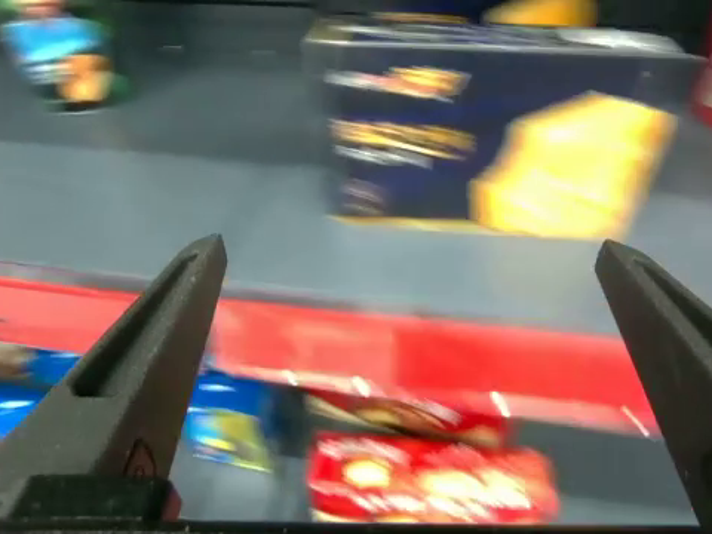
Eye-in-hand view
the spot at 500,481 depth from viewpoint (cm): 51.6
the spot at 393,100 depth from viewpoint (cm): 24.8
the spot at 592,356 depth from viewpoint (cm): 23.9
